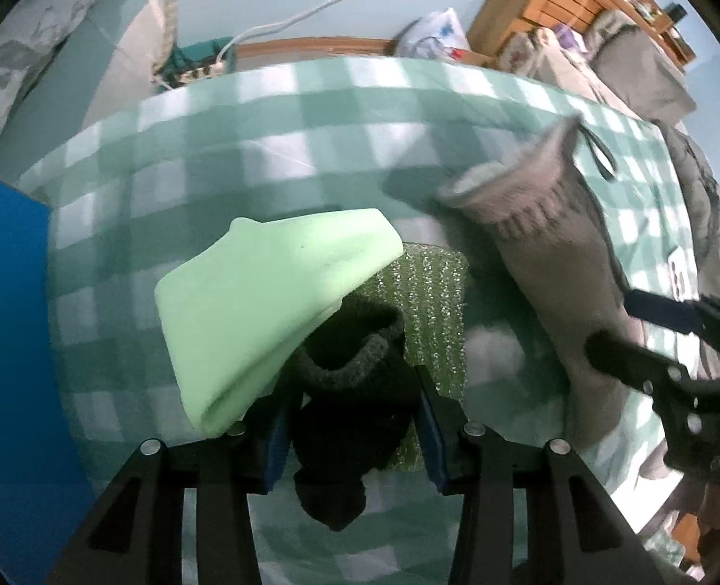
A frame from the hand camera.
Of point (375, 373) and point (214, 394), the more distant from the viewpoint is point (375, 373).
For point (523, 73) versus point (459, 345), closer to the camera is point (459, 345).
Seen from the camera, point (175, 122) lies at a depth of 12.8 cm.
